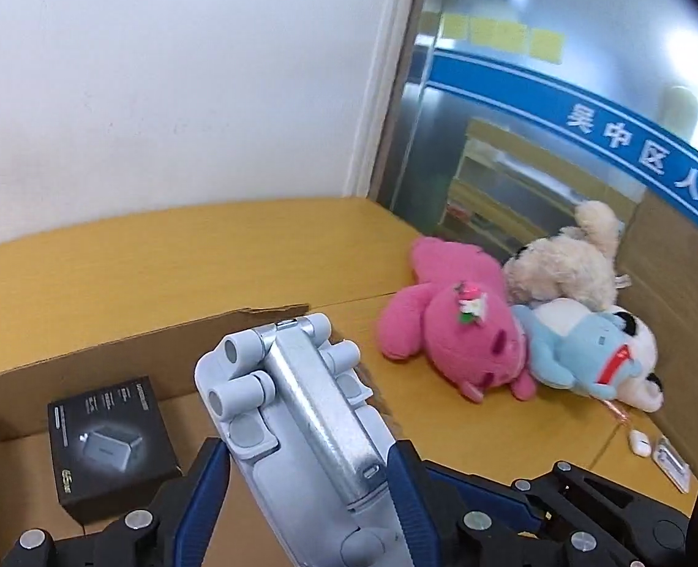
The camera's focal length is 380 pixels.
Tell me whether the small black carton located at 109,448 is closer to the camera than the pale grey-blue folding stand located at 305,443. no
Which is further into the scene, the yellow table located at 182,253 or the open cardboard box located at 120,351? the yellow table
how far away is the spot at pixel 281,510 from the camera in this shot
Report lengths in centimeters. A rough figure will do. ~10 cm
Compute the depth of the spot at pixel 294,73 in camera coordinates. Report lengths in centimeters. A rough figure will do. ~71 cm
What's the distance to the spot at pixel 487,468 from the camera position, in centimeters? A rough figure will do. ~35 cm
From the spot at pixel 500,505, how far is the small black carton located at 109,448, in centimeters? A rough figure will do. ~26 cm
